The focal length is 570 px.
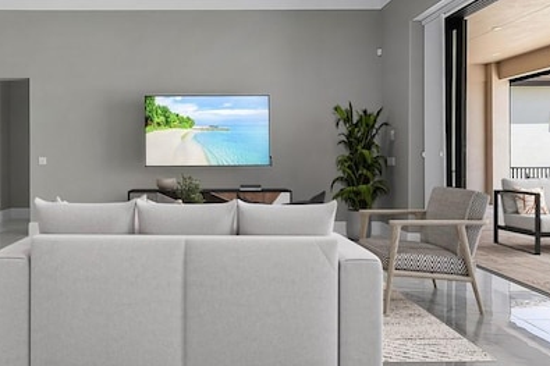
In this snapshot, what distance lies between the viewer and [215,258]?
2.39 m

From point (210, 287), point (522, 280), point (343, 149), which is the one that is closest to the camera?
point (210, 287)

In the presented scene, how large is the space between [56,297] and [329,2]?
5.88m

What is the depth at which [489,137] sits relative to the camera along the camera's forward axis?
10672 millimetres

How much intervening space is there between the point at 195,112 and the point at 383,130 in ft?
7.86

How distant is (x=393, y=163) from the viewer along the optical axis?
7.09 metres

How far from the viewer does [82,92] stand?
7.01 metres

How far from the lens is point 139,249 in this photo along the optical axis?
92.8 inches

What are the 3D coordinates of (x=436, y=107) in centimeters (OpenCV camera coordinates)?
(174, -83, 635)

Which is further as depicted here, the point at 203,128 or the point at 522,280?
the point at 203,128

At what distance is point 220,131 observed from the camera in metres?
7.02

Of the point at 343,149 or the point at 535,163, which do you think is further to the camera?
the point at 535,163

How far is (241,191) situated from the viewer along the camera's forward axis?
685cm

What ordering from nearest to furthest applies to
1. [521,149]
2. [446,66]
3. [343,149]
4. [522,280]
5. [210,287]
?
1. [210,287]
2. [522,280]
3. [446,66]
4. [343,149]
5. [521,149]

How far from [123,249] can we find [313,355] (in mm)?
898

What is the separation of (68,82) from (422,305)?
5.09 metres

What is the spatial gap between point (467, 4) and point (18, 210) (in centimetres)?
754

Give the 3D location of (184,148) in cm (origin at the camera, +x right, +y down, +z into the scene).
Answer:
(-113, -43, 701)

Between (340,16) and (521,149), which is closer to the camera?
(340,16)

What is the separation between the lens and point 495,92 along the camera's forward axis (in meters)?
10.6

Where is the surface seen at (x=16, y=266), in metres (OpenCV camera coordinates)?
(-1.08, 0.35, 2.30)

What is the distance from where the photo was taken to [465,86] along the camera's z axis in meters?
6.04

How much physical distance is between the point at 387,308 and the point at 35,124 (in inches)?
202
